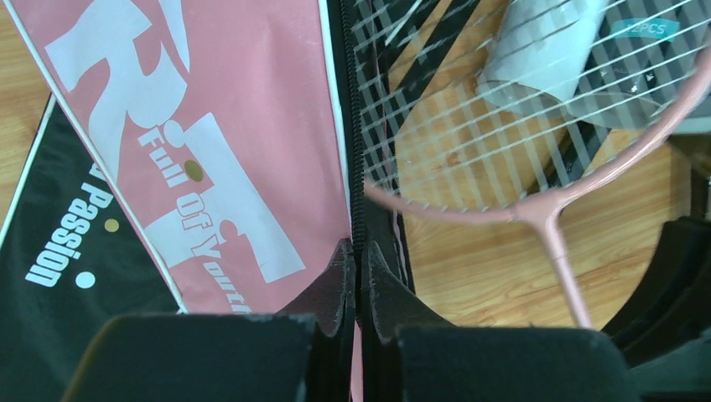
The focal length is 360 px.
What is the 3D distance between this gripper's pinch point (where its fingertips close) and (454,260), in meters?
0.176

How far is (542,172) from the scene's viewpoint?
30.6cm

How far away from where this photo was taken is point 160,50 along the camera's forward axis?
0.159m

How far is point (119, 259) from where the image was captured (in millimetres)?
235

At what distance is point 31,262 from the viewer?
0.725 ft

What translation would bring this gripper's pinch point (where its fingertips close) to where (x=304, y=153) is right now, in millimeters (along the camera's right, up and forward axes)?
(-21, 37, -10)

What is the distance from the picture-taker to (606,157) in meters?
0.324

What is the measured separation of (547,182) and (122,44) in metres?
0.303

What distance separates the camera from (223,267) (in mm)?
184

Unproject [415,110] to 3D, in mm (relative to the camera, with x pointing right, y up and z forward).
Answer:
(41, 73, 282)

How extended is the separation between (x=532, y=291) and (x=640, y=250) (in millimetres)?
121

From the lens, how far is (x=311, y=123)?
13.3cm

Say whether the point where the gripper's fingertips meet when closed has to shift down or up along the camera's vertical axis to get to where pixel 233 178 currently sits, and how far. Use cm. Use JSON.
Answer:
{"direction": "up", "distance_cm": 2.9}

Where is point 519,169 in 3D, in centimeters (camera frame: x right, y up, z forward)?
(13.4, 3.0, 30.7)

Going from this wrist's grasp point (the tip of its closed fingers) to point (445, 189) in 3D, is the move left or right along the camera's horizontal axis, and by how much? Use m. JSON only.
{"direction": "right", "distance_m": 0.069}

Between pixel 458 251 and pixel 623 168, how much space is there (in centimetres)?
16.9

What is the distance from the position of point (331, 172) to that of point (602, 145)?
296 millimetres

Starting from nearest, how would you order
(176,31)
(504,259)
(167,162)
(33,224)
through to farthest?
(176,31) < (167,162) < (33,224) < (504,259)

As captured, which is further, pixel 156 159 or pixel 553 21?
pixel 553 21

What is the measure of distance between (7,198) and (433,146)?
0.293 metres

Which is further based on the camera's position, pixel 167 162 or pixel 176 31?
pixel 167 162

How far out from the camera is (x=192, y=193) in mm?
177

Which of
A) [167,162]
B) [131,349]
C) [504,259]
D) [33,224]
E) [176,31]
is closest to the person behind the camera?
[131,349]

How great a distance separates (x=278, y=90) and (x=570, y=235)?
29.8 cm

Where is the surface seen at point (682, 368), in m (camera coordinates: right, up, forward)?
(0.139, -0.071, 0.155)

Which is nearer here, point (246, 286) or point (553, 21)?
point (246, 286)

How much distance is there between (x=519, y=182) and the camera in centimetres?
30.8
